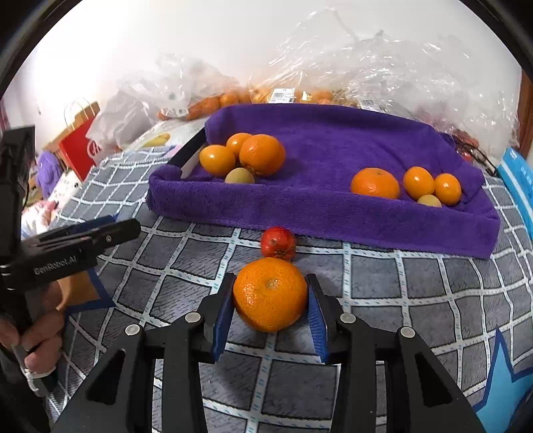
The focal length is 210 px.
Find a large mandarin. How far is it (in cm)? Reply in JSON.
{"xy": [270, 294], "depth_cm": 9.5}
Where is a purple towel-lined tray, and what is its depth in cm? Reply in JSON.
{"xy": [333, 220], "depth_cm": 13.5}
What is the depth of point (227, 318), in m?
0.088
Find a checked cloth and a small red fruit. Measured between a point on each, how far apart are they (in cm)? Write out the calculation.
Checked cloth: pixel (187, 259), depth ~ 14.5 cm
Small red fruit: pixel (278, 243), depth ~ 12.9 cm
Difference across the image ~ 6.9 cm
Depth difference = 14.5 - 12.9 = 1.6 cm
Total distance = sqrt(difference across the image**2 + depth difference**2) = sqrt(6.9**2 + 1.6**2) = 7.1 cm
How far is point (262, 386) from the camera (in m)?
0.085
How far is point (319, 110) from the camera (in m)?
0.258
